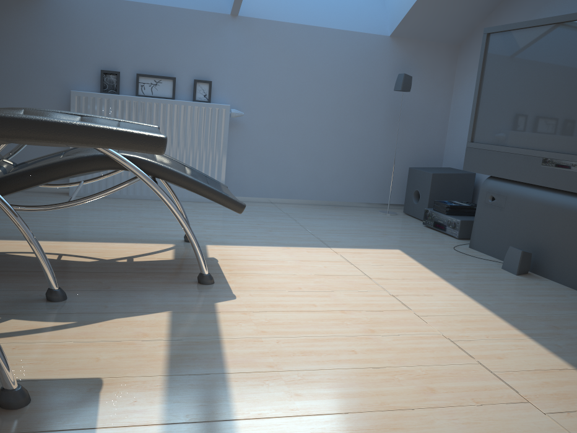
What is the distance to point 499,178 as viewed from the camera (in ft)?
11.6

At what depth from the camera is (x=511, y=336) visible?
2.16 m

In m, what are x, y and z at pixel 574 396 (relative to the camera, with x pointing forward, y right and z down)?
(1.70, 0.88, 0.55)

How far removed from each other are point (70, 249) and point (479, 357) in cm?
200

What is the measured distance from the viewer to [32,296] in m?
2.10

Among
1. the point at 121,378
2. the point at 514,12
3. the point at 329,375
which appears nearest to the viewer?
the point at 121,378

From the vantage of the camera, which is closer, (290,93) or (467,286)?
(467,286)

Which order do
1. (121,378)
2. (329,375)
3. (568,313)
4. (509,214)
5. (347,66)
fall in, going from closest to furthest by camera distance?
1. (121,378)
2. (329,375)
3. (568,313)
4. (509,214)
5. (347,66)

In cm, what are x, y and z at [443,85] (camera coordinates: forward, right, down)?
(497, 140, -118)

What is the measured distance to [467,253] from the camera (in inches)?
138

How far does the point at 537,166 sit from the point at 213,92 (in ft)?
8.23

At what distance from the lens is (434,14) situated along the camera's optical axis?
4.49 m

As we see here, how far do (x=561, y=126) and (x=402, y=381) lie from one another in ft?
6.81

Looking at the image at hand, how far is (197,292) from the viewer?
7.60ft

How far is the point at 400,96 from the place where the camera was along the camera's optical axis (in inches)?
192

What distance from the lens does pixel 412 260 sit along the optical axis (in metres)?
3.21

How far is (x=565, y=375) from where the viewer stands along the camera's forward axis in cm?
185

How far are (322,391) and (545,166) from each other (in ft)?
7.33

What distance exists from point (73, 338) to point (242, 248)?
1429 mm

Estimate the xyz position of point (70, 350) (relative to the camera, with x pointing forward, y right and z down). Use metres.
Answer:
(1.68, -0.67, 0.41)

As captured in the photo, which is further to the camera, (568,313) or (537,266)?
(537,266)

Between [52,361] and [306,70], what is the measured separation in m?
3.54

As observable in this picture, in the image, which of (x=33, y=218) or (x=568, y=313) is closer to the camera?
(x=568, y=313)
